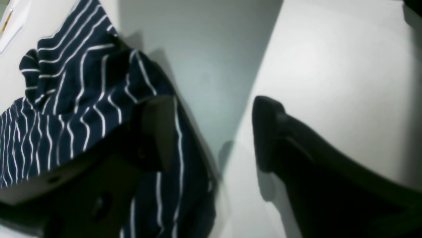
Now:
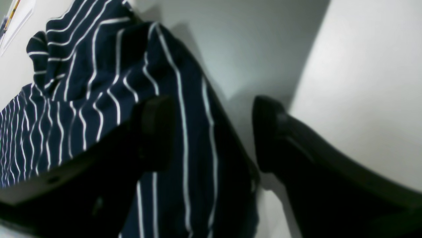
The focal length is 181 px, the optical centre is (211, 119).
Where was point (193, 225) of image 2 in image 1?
[164, 222]
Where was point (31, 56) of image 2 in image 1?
[23, 73]
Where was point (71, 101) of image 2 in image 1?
[60, 114]
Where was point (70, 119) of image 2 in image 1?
[59, 131]
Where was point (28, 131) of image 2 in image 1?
[19, 141]
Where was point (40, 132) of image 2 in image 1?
[30, 143]
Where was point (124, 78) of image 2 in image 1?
[109, 95]
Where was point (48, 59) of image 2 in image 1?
[39, 76]
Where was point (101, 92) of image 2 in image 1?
[88, 107]
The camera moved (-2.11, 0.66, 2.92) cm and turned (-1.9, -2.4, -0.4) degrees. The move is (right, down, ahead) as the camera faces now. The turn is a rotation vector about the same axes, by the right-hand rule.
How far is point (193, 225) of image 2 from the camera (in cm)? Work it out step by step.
Same point in image 1: (164, 222)
Lens distortion: small
Corrected for the turn = (164, 222) rotated by (1.9, 2.4, 0.4) degrees = (172, 213)
Parallax in x = 172 - 193 = -21 px
Pixels from centre = 172 - 211 = -39 px
Depth = (focal length * move right - pixels from centre * move ahead) / parallax = (181 * (-2.11) - (-39) * 2.92) / (-21) = (-381.91 - (-113.88)) / (-21) = -268.03 / (-21) = 12.8 cm
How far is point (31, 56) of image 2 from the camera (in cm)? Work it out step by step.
Same point in image 1: (23, 73)
Lens distortion: small
Corrected for the turn = (23, 73) rotated by (1.9, 2.4, 0.4) degrees = (37, 67)
Parallax in y = 67 - 56 = 11 px
Pixels from centre = 67 - 119 = -52 px
Depth = (focal length * move down - pixels from centre * move ahead) / parallax = (181 * 0.66 - (-52) * 2.92) / 11 = (119.46 - (-151.84)) / 11 = 271.3 / 11 = 24.7 cm
